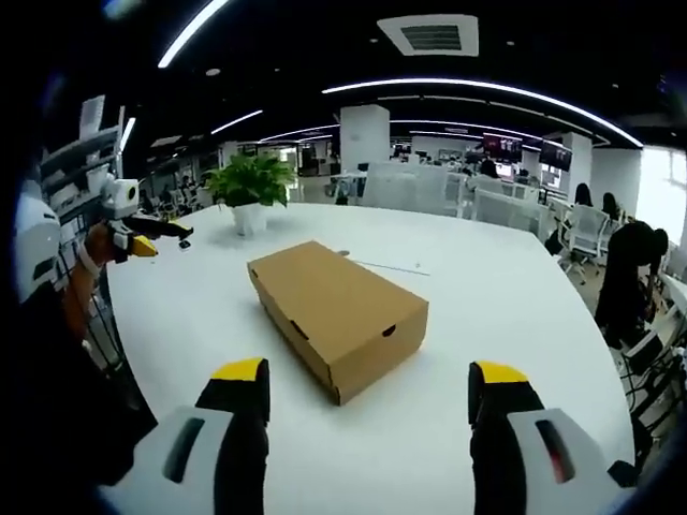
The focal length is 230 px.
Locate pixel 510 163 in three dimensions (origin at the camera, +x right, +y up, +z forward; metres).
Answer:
(2.403, 1.586, 2.760)

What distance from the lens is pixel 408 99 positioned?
4.337m

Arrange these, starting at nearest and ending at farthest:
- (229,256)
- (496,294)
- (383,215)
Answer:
(496,294) → (229,256) → (383,215)

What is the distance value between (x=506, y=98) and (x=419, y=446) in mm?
5843

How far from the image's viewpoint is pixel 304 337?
226 millimetres

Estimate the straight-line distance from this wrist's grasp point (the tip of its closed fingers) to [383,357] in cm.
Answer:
13.7

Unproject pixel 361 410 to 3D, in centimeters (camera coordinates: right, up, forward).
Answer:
(0.2, -18.0, 23.6)

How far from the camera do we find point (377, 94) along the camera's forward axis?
4.169 metres

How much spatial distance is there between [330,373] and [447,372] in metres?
0.178

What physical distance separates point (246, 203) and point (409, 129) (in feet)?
19.031

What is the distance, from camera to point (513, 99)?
3.118m

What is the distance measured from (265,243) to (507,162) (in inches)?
145.01

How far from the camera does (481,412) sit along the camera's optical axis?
0.209ft

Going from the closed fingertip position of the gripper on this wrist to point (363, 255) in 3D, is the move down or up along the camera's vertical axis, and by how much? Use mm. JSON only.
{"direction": "up", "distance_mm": 76}

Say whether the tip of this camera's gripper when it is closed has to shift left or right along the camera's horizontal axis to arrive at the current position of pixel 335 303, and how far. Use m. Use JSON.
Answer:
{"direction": "left", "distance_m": 0.041}

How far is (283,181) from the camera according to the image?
0.817 meters

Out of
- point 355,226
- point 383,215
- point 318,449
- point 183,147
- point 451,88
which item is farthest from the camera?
point 183,147

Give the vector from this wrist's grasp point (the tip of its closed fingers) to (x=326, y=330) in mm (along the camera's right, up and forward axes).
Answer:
(-46, -18, 107)

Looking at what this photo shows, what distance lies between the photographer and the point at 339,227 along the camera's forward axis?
0.849 metres

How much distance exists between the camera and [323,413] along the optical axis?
23.0cm

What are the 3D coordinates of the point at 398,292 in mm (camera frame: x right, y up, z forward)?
(53, -39, 300)

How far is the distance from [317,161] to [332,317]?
6.075 meters

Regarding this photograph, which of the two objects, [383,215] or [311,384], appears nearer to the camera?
[311,384]

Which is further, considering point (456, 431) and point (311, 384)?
point (311, 384)

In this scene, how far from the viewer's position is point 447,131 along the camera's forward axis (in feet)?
16.107

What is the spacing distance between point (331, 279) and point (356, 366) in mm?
149

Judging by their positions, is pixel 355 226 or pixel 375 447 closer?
pixel 375 447
